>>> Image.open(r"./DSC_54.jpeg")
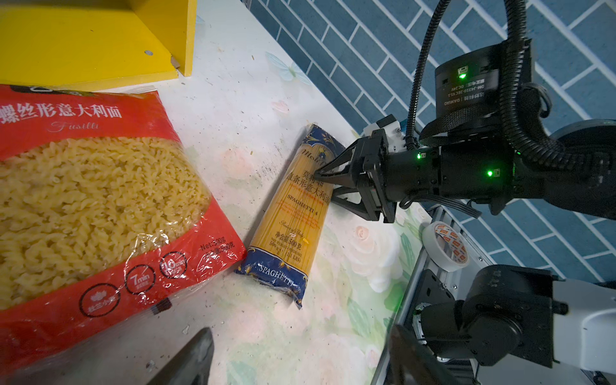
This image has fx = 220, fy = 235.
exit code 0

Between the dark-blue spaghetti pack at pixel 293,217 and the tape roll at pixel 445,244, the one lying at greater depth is the tape roll.
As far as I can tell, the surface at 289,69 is 49.3 centimetres from the camera.
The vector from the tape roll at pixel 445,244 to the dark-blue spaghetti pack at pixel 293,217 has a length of 33.8 centimetres.
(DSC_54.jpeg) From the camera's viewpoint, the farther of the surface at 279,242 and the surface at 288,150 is the surface at 288,150.
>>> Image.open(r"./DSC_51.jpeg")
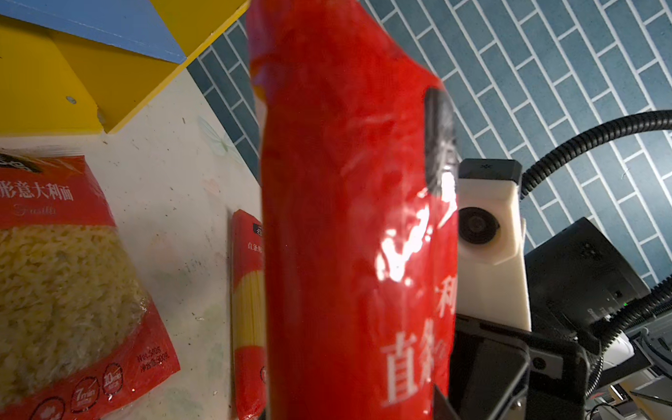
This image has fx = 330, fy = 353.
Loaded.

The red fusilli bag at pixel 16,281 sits 23.5 centimetres from the camera.
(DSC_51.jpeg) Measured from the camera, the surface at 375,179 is 6.2 centimetres away.
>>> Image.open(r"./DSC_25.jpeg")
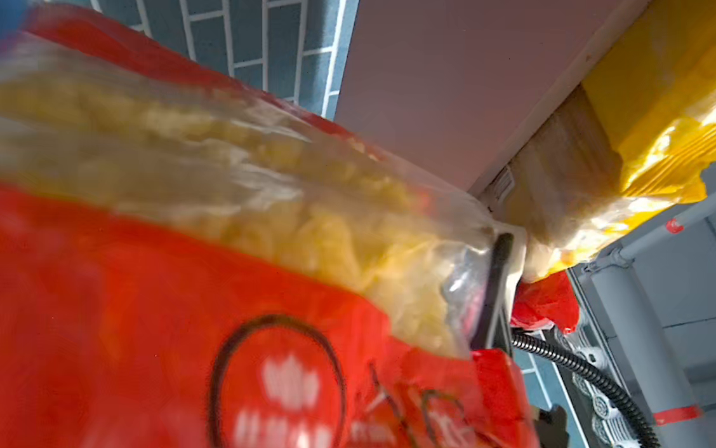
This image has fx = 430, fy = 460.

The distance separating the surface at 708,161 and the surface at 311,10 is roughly 39.6 centimetres.
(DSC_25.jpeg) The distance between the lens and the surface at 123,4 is 40.2 centimetres.
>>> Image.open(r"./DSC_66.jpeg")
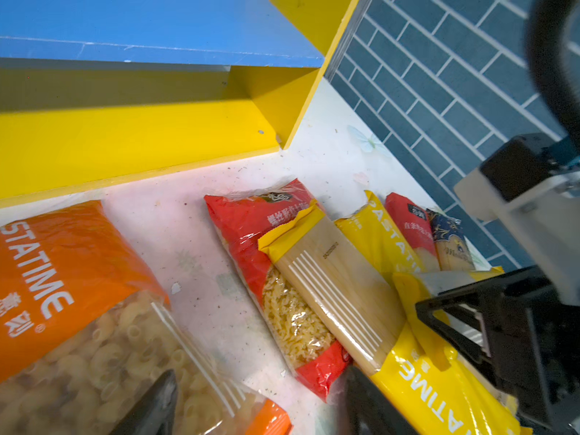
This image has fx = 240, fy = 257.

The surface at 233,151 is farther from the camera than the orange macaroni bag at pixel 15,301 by 24.8 centimetres.
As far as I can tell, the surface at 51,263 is 14.7 centimetres from the camera.
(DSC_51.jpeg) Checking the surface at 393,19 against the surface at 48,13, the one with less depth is the surface at 48,13.
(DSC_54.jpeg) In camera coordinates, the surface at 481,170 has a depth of 18.8 centimetres.
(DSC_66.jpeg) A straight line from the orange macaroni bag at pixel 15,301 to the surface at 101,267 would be 4.8 centimetres long.
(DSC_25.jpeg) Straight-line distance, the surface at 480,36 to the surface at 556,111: 5.6 centimetres.
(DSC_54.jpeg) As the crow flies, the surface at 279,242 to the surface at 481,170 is 20.0 centimetres.
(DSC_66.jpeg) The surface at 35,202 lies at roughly 22.3 centimetres from the camera.
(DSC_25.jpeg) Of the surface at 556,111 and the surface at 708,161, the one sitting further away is the surface at 556,111.
